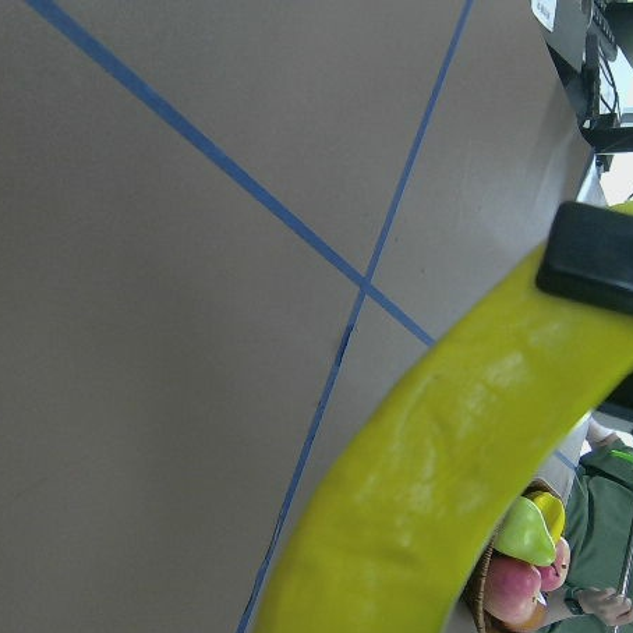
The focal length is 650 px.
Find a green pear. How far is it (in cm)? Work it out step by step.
Position in the image: (526, 540)
Opposite edges: (520, 558), (540, 514)
Span in pixels = sqrt((540 - 520)^2 + (558 - 514)^2) = 48 px
True span: about 6.1 cm
Distance from the camera = focal length * true span / span in pixels = 650 * 6.1 / 48 = 82.6 cm
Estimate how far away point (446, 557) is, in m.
0.15
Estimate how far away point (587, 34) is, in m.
0.97
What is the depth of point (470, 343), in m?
0.16
